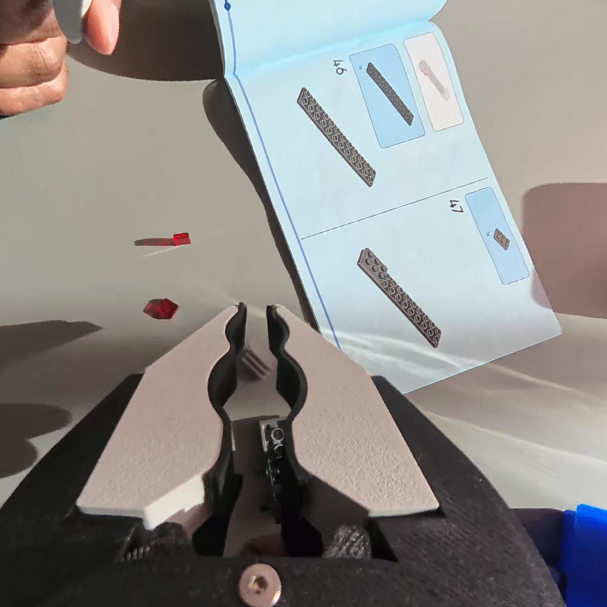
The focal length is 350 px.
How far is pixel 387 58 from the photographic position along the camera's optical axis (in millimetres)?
226

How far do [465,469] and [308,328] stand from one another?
2.39 inches

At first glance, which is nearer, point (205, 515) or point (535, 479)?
point (205, 515)

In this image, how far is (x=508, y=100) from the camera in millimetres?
241

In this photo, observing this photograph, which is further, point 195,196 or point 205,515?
point 195,196

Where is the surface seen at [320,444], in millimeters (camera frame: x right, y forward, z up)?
(3, 75, -31)

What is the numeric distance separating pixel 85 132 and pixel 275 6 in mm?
116

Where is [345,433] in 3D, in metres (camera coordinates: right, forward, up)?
(0.009, 0.079, -0.030)

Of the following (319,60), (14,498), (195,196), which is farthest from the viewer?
(319,60)

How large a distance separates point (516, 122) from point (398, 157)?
0.076 meters

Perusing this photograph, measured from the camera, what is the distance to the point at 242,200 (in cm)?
19.8

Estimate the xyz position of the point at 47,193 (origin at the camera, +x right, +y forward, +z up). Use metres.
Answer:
(-0.136, 0.178, 0.057)

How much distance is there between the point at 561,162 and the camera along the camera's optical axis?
0.238 m

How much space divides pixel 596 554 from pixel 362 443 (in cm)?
15.0

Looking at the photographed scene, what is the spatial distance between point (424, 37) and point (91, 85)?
0.622 ft

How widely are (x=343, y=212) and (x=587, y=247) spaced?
14.2cm

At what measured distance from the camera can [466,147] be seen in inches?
8.97

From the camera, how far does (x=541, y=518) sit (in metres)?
0.189

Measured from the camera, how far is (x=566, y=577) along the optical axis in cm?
16.8

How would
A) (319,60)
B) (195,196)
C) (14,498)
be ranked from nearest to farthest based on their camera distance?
1. (14,498)
2. (195,196)
3. (319,60)

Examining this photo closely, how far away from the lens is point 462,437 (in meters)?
0.191

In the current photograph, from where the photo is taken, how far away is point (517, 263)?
218 millimetres

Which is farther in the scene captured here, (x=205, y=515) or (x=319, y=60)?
(x=319, y=60)
